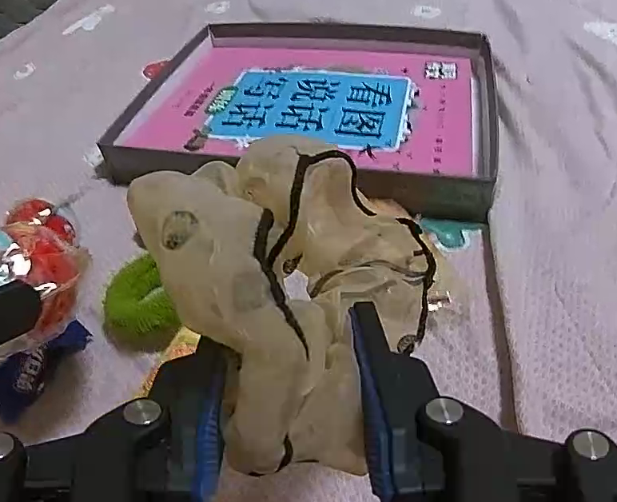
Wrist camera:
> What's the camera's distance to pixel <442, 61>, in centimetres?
44.7 cm
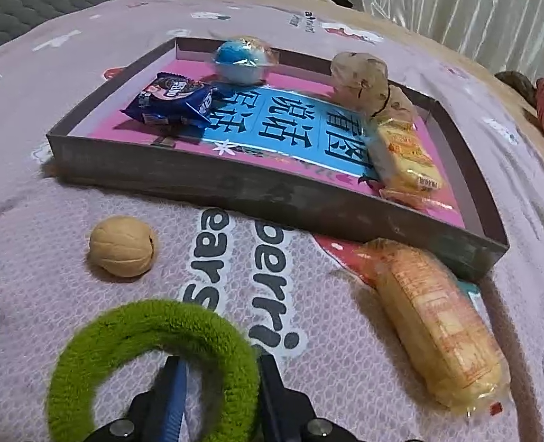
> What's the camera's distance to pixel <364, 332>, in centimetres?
13.7 cm
